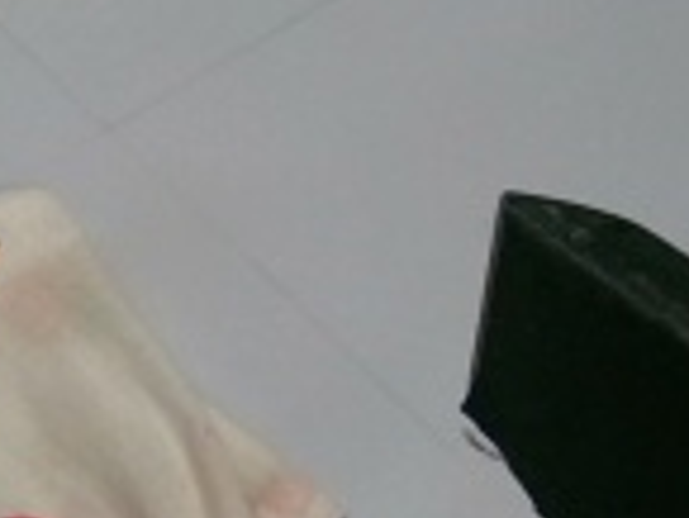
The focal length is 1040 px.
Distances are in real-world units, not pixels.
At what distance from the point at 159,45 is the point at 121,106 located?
31mm

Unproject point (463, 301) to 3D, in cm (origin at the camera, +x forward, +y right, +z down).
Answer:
(30.7, 3.1, 1.3)

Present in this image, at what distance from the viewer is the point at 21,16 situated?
31.4 centimetres

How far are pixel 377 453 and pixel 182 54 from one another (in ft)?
0.47

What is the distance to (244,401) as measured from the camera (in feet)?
0.86

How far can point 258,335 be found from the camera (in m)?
0.28

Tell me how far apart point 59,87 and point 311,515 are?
0.495 feet

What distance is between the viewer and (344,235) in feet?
1.01

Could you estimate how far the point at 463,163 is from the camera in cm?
34.0

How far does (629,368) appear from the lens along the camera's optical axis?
0.09m

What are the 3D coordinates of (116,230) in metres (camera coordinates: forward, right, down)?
(0.280, -0.063, -0.008)

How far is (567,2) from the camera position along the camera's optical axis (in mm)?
407

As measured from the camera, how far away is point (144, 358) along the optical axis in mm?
237

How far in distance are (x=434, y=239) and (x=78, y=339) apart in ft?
0.40

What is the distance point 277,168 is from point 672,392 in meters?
0.23

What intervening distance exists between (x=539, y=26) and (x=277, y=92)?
11.1cm

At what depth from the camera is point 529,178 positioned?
1.136ft

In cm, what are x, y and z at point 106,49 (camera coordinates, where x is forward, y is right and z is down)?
(31.8, -7.4, -6.5)
